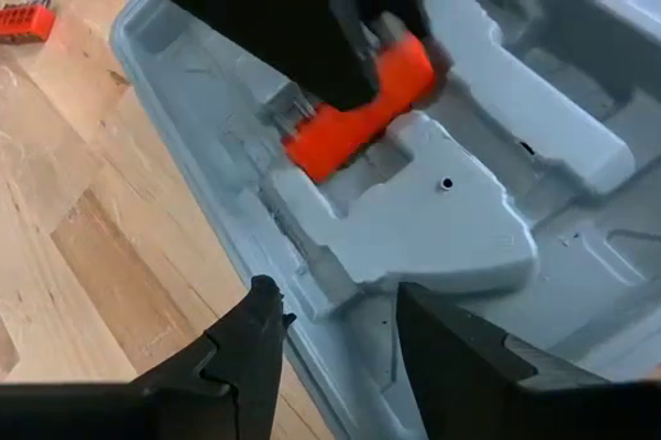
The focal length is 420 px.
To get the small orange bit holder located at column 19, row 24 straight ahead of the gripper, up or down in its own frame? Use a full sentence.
In the gripper's own frame, pointing straight at the small orange bit holder located at column 19, row 24 requires the gripper to move up.
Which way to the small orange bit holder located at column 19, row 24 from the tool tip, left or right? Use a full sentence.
To line up with the small orange bit holder located at column 19, row 24, the gripper must shift left.
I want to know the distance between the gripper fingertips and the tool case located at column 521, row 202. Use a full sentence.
Measured at the fingertips, my distance to the tool case located at column 521, row 202 is 5.1 cm.
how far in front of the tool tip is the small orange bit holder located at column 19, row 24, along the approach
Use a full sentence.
The forward offset of the small orange bit holder located at column 19, row 24 from the gripper's fingertips along the gripper's pointing direction is 17.0 cm.
